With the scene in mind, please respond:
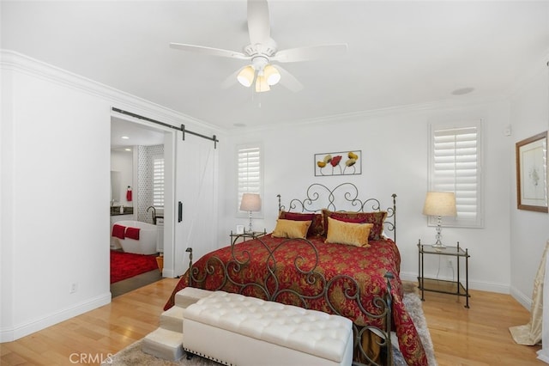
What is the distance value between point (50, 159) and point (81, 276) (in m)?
1.39

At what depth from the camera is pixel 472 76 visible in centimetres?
301

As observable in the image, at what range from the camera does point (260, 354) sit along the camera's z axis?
5.98 feet

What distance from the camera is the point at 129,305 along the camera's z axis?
3.26 metres

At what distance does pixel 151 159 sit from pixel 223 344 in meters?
6.30

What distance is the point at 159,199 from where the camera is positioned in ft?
22.7

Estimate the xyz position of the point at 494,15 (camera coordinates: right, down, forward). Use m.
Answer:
(1.67, -1.27, 1.97)

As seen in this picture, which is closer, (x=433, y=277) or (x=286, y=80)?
(x=286, y=80)

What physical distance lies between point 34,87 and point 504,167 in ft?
19.0

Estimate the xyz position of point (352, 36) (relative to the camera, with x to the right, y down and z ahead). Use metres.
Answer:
(0.66, -1.25, 2.23)

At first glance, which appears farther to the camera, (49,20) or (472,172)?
(472,172)

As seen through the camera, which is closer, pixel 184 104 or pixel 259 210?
pixel 184 104

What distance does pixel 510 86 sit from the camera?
329 centimetres

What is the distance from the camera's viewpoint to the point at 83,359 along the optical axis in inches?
86.4

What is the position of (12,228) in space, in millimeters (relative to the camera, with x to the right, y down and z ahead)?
(-2529, 443, 2512)

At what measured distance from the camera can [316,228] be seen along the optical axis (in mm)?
3941

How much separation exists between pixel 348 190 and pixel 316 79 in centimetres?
208

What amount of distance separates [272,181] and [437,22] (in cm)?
352

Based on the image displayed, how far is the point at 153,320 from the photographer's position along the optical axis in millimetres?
2877

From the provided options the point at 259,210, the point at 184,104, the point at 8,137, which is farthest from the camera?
the point at 259,210

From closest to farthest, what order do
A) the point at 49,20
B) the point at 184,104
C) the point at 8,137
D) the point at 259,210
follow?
the point at 49,20, the point at 8,137, the point at 184,104, the point at 259,210

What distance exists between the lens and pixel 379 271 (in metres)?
2.21

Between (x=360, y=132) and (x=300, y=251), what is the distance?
2.56 m
